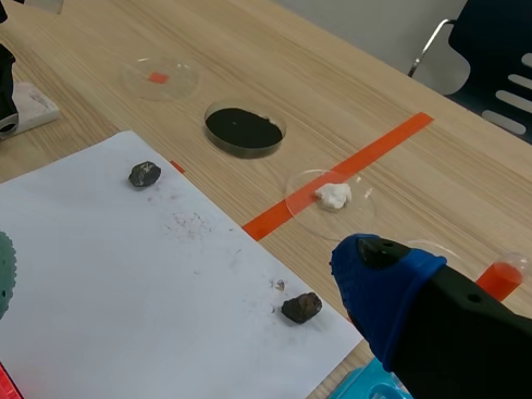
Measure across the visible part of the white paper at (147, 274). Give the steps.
Actual span ≈ 20.8 cm
Edges: (25, 398), (216, 206)
Span in the image = √((216 − 25)² + (398 − 206)²) = 271 px
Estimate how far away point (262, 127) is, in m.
0.452
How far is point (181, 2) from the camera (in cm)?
61.9
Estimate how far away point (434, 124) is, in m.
0.505
